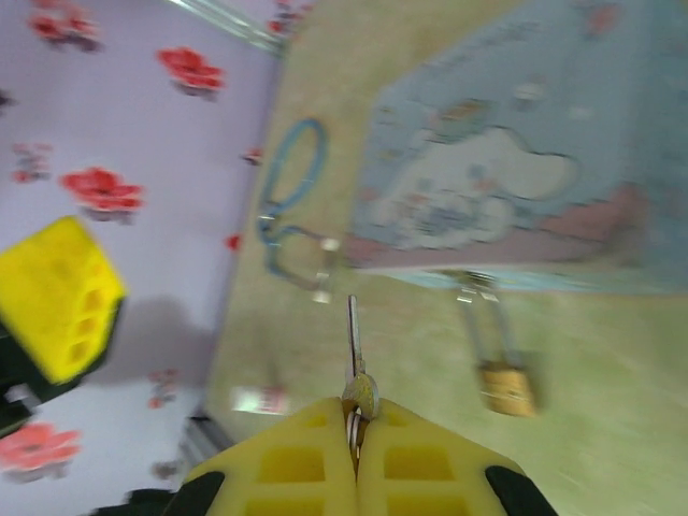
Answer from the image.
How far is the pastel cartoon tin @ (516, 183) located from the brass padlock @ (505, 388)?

10.9 centimetres.

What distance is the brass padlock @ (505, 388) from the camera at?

21.9 centimetres.

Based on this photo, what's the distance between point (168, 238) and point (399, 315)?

54.4 centimetres.

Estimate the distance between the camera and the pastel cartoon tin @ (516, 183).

17.5 centimetres.

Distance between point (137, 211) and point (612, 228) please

73.0 centimetres.

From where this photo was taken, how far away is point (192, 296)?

75.1 centimetres.

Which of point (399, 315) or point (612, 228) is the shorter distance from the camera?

Point (612, 228).

